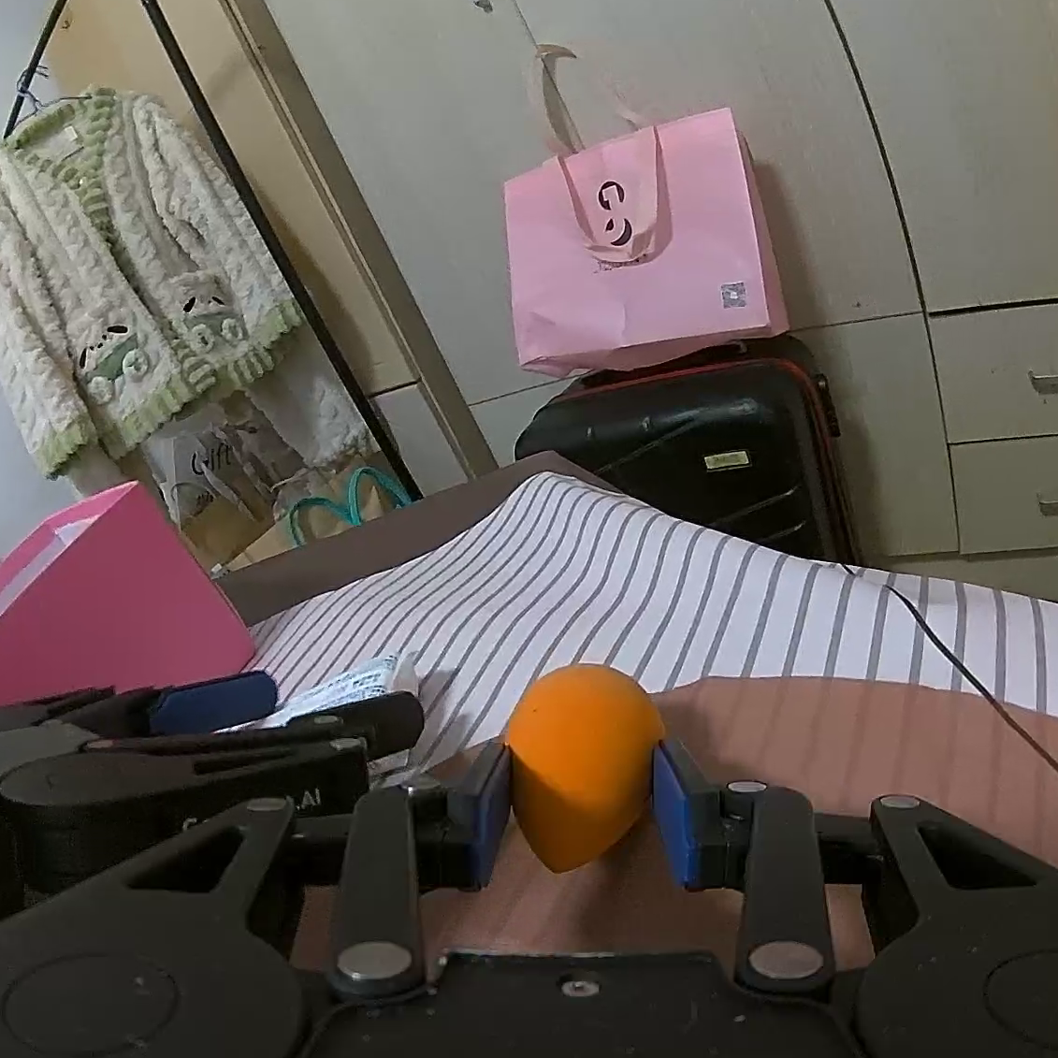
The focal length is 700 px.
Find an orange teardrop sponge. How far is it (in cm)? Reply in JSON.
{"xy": [586, 728], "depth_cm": 13.7}
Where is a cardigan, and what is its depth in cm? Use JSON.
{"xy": [135, 293], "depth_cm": 91.4}
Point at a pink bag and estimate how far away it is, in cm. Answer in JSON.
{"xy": [639, 247], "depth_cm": 68.3}
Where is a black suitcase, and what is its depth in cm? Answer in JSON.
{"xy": [721, 437], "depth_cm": 69.3}
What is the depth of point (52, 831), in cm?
10.1
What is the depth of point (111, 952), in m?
0.049
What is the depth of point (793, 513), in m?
0.721
